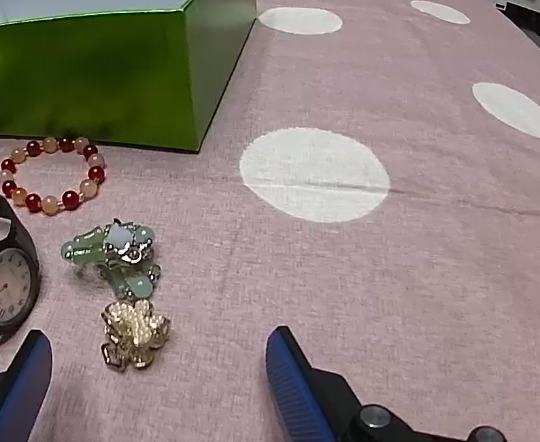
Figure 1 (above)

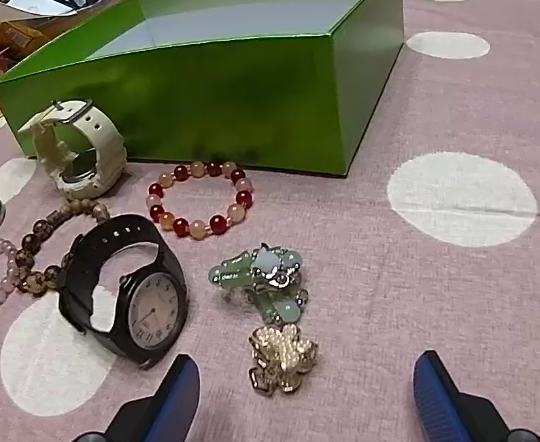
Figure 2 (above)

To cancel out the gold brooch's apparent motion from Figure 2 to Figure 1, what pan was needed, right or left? left
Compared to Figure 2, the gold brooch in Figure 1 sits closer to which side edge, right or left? left
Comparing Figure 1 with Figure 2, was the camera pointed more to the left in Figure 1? no
